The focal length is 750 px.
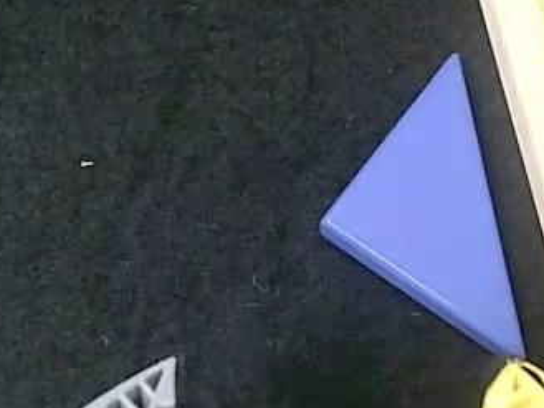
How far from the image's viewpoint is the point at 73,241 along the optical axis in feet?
0.54

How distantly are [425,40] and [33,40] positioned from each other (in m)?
0.09

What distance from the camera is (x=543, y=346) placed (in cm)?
14.7

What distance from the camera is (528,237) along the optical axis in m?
0.15

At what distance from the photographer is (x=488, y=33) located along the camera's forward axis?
0.563 feet

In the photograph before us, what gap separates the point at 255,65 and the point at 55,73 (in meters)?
0.05

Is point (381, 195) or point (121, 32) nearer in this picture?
point (381, 195)

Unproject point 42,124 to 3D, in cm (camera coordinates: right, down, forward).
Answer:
(-5.4, -1.9, 17.4)

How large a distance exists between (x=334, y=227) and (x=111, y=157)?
54 millimetres

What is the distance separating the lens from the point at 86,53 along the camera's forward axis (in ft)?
0.59

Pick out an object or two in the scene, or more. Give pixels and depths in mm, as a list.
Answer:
- purple triangle [430, 210]: 154 mm

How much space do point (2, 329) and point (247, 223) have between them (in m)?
0.06

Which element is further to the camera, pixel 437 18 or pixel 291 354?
pixel 437 18

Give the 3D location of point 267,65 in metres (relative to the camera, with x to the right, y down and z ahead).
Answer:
(-0.001, -0.031, 0.174)

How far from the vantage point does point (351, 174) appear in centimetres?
16.3

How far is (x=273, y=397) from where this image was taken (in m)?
0.15

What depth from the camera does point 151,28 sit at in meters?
0.18
